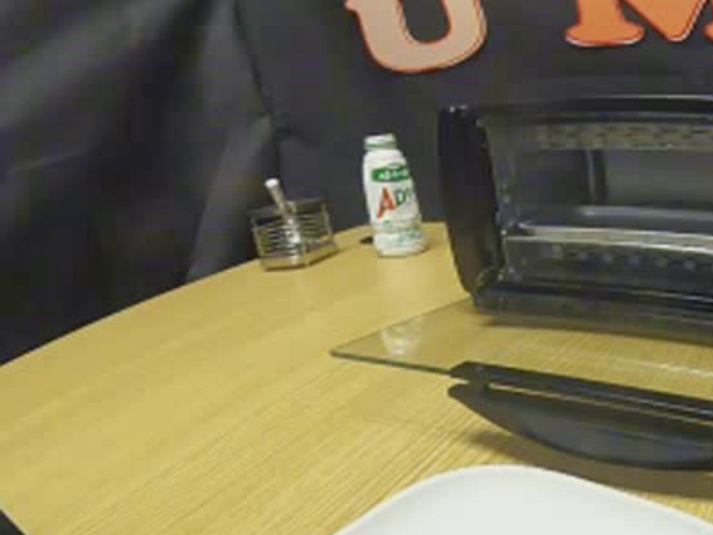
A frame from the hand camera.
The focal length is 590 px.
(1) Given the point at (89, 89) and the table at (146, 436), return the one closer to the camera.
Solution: the table at (146, 436)
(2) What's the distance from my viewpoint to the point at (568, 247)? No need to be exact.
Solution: approximately 37 cm
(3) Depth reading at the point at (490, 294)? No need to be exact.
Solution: approximately 41 cm
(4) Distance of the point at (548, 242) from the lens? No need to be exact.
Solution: approximately 38 cm
